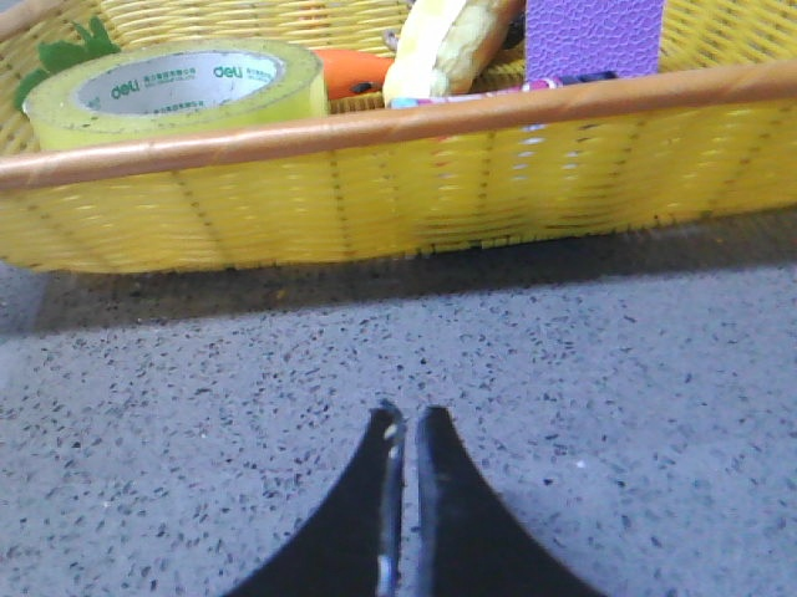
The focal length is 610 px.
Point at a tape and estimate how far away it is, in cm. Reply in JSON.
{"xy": [169, 87], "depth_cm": 27.9}
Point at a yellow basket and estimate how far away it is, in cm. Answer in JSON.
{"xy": [690, 142], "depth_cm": 17.9}
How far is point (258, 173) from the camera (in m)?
0.17
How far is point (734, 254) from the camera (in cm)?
22.3
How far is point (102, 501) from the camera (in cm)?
15.7
